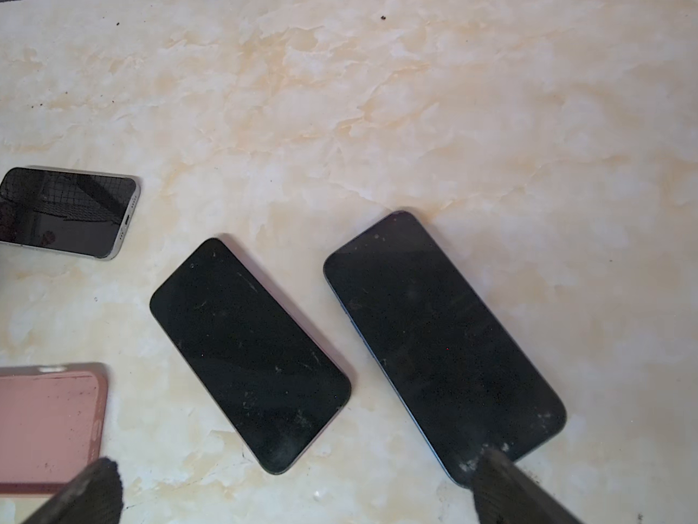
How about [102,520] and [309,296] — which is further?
[309,296]

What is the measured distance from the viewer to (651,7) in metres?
0.303

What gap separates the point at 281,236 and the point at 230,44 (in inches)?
8.03

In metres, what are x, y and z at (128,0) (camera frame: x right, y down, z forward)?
(-0.252, -0.280, 0.385)

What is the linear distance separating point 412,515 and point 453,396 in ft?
0.208

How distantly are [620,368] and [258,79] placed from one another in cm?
32.4

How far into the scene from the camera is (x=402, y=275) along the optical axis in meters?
0.239

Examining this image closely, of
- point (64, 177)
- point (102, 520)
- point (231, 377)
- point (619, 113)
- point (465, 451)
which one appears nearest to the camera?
point (102, 520)

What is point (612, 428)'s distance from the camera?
0.693 ft

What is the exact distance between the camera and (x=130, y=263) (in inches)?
10.63

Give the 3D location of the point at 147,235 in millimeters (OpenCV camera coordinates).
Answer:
(-165, -20, 277)

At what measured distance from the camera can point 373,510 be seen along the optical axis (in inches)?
8.03

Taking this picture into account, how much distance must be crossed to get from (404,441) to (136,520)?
17.1 cm

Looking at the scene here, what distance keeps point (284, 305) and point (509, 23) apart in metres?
0.272

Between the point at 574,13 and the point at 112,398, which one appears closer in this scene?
the point at 112,398

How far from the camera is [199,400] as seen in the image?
0.231m

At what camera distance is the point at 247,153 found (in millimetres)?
295

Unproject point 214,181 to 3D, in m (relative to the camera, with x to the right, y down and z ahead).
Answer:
(-0.112, -0.062, 0.289)

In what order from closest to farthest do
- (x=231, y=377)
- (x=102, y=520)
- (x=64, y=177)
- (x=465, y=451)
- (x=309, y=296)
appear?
(x=102, y=520)
(x=465, y=451)
(x=231, y=377)
(x=309, y=296)
(x=64, y=177)

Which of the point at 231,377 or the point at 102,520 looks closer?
the point at 102,520

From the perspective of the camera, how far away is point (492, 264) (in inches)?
9.68

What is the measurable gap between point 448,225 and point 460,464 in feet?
0.442

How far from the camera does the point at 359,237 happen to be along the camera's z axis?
24.9cm
